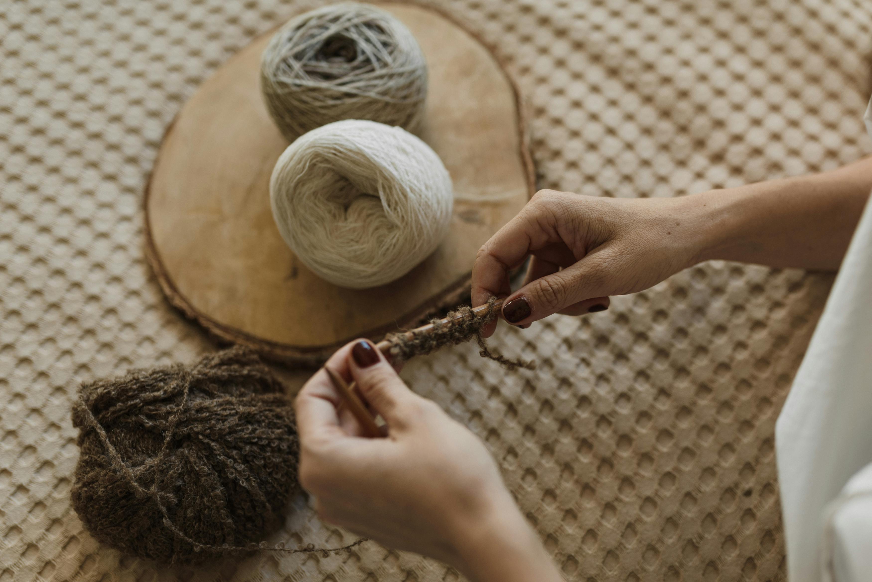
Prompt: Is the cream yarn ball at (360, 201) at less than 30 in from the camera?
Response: yes

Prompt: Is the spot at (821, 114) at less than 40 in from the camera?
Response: yes

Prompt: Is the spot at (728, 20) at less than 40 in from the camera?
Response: yes

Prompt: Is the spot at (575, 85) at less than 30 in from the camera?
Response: yes

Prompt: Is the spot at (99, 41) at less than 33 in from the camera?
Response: yes

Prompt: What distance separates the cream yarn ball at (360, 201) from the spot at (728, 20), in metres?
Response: around 0.288 m

